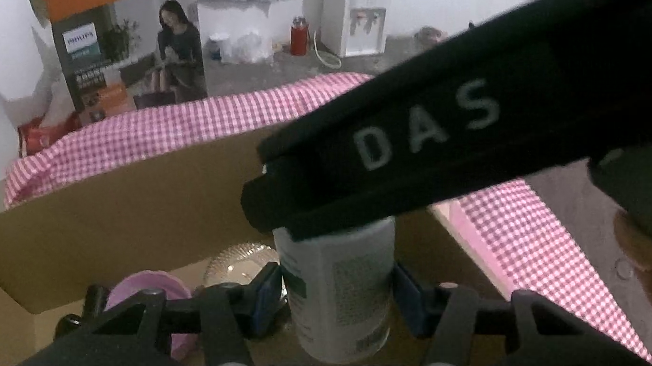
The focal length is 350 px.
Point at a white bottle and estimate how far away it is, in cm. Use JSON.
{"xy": [339, 290], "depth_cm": 11.6}
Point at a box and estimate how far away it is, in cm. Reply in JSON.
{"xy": [98, 205], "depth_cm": 20.1}
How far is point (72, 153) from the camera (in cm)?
31.9
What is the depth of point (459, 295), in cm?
9.5
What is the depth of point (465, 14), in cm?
192.1
